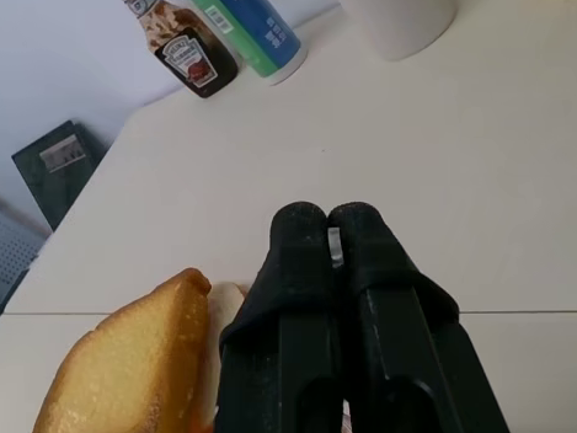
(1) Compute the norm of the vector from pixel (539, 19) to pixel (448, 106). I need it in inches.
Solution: Straight line: 3.3 in.
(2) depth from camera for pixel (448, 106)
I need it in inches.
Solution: The depth is 12.8 in.
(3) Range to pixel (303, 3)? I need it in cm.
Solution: It's roughly 56.3 cm from the lens.
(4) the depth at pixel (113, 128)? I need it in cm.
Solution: It's roughly 90.5 cm from the lens.
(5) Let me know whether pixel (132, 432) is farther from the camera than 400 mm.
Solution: Nope
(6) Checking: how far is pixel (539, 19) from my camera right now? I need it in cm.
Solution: That's 31.8 cm.
